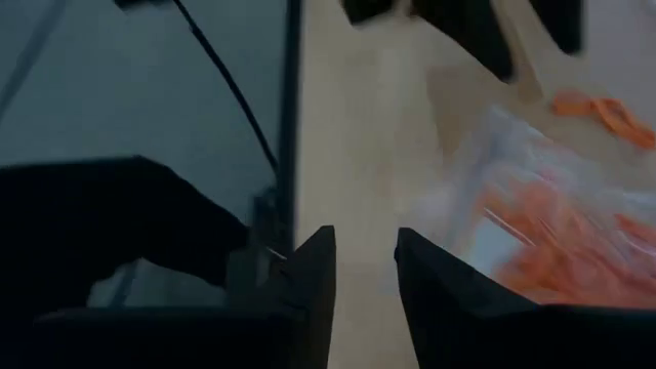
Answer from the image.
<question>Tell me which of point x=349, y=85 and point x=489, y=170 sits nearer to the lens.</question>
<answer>point x=489, y=170</answer>
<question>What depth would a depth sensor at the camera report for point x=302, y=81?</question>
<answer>33.2 cm</answer>
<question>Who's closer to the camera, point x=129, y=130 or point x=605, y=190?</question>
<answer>point x=605, y=190</answer>
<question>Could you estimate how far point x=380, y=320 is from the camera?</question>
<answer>21.8 cm</answer>
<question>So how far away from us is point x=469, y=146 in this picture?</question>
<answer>25.8 cm</answer>
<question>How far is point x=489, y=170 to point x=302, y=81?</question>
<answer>19.4 cm</answer>
